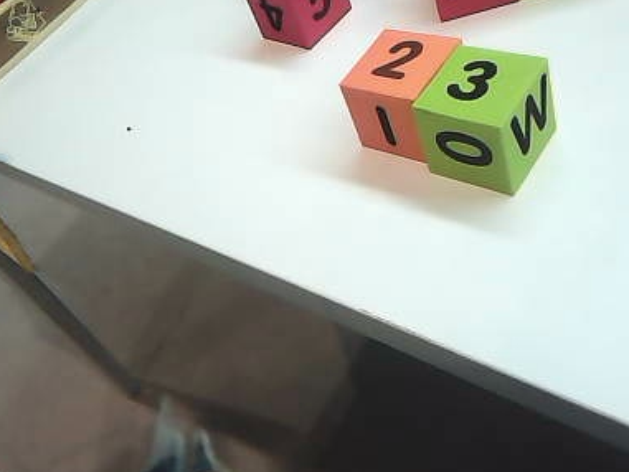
To center on the lime green block at (x=486, y=108), the arm must translate right.
Distance from the fingertips to the orange block at (x=401, y=61): 0.340m.
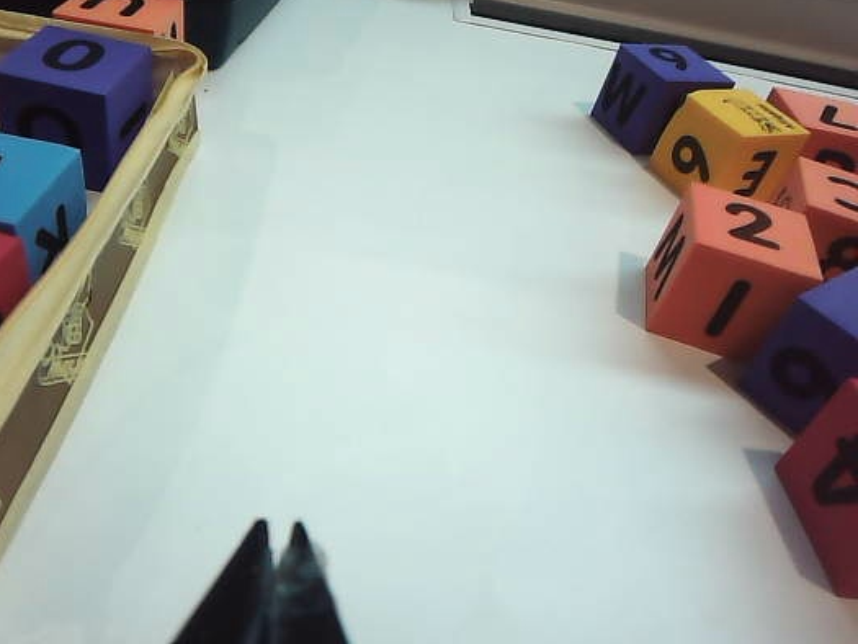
To center on the orange cube at (x=831, y=116), the arm must translate right.
Distance from the fingertips to the orange block at (x=732, y=260): 0.258m.
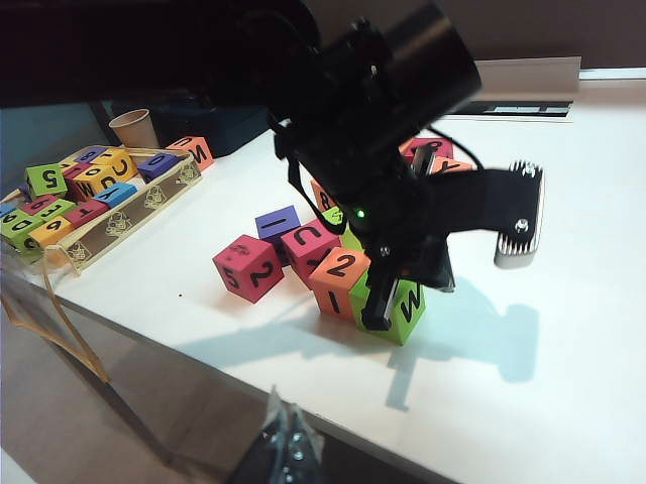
To center on the orange block at (x=339, y=271), the arm must translate right.
Distance from the fingertips to the lime green block at (x=409, y=305): 0.327m.
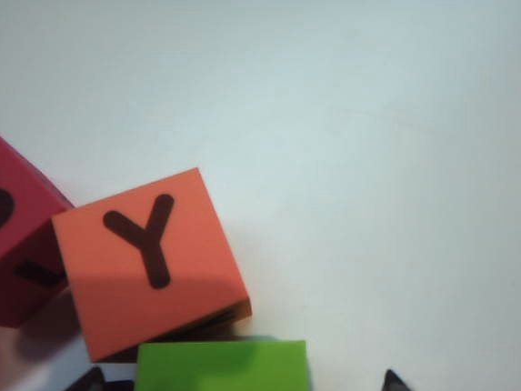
To center on the orange block at (x=152, y=270), the arm must translate left.
Distance from the fingertips to the lime green block at (x=241, y=388): 0.029m.
